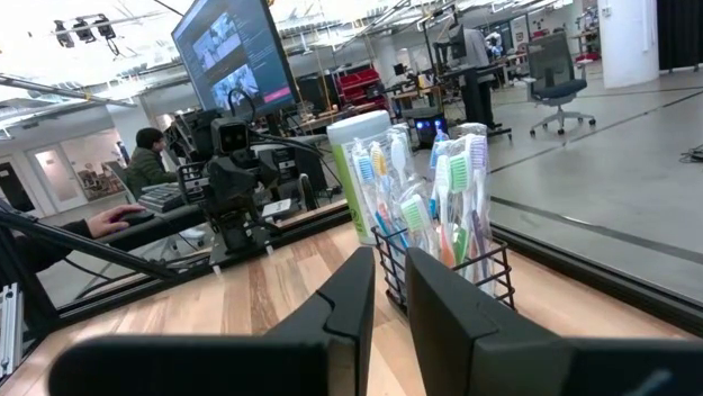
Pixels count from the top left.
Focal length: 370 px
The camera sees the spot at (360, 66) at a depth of 214.0 inches.
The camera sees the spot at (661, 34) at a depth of 191.2 inches.
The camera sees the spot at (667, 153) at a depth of 109.6 inches.
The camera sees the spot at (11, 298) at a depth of 24.0 inches.
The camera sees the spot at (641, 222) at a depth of 79.2 inches.
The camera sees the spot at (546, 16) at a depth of 207.4 inches.
